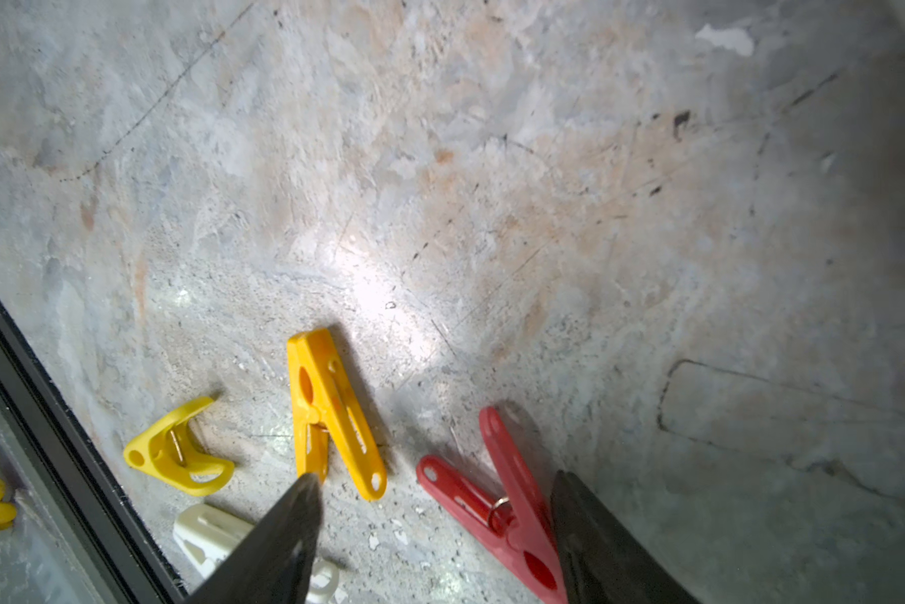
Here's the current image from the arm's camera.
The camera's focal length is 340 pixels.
[INFO] offset from gripper axis to the red clothespin: right 2.4 centimeters and down 1.2 centimeters
[INFO] the red clothespin depth: 9.9 centimeters
